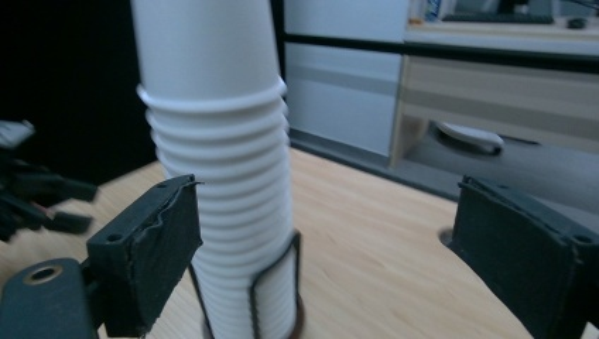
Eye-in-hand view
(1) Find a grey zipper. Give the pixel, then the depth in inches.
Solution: I can't find the grey zipper in this picture.
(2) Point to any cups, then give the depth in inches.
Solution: (219, 175), 7 inches
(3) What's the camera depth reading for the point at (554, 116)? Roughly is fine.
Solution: 42 inches
